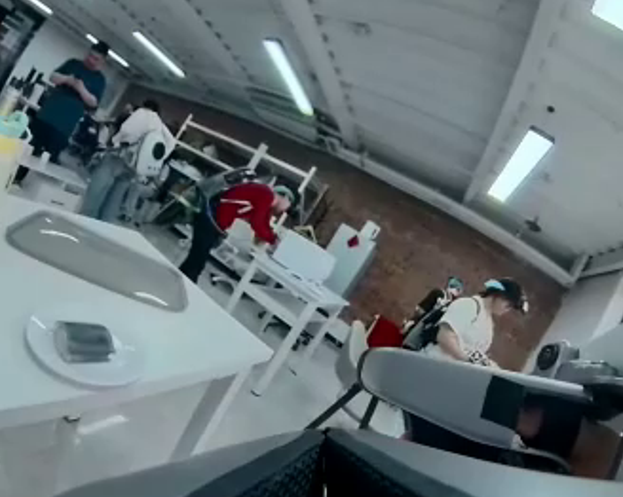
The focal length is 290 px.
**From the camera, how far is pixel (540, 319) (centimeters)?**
312.2

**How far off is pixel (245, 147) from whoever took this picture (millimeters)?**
4479

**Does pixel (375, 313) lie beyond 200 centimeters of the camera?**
Yes.

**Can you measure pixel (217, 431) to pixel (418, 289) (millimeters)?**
3236

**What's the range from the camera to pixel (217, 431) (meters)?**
1.203

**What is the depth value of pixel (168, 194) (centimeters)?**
420.3

